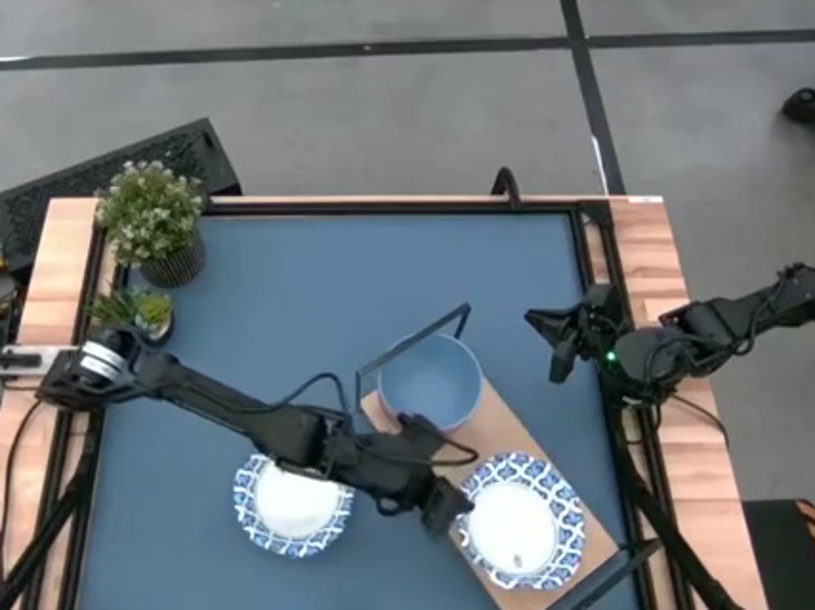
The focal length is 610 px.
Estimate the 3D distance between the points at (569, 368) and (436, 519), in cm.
27.4
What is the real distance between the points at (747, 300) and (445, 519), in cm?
49.0
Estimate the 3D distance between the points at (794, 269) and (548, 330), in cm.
36.2
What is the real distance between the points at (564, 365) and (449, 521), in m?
0.258
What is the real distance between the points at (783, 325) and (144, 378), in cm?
90.0
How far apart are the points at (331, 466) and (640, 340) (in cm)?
39.8
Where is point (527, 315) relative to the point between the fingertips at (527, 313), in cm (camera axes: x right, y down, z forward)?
-0.4, 0.2, -1.3
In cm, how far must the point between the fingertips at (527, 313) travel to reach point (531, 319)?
1.8
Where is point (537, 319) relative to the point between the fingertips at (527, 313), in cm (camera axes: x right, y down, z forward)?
0.6, 0.7, -2.7
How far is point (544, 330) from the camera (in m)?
0.879
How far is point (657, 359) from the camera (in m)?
0.717
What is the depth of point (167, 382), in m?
0.664
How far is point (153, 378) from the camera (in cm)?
65.7
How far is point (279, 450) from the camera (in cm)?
69.1
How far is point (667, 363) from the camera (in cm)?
71.3
